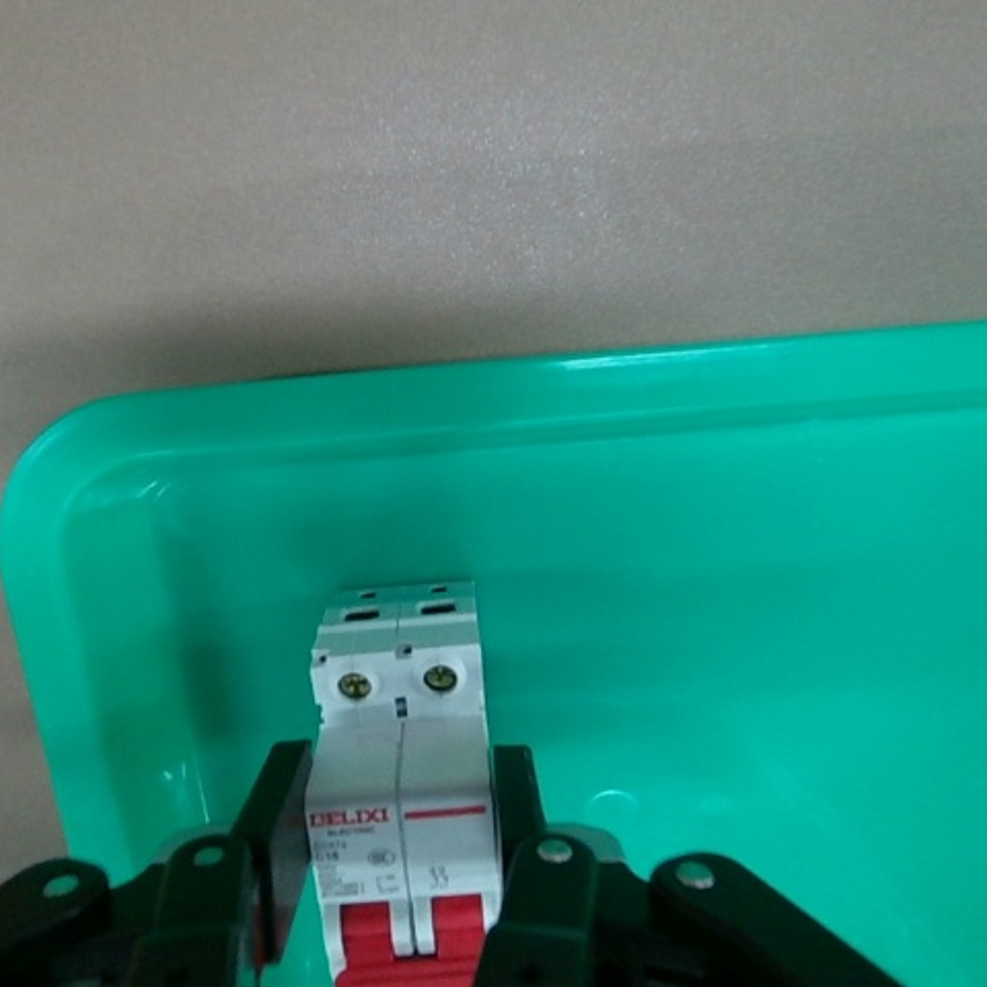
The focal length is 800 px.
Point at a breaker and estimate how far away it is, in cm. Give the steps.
Pixel: (401, 802)
Edges: (307, 798), (491, 781)
Apparent size = √((491 - 307)² + (798 - 781)²) = 185 px
Real size ≈ 3.4 cm
Distance = focal length × real size / apparent size = 800 × 3.4 / 185 = 14.7 cm
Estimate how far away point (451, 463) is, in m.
0.196
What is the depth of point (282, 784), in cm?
14.3
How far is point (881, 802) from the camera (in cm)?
22.5
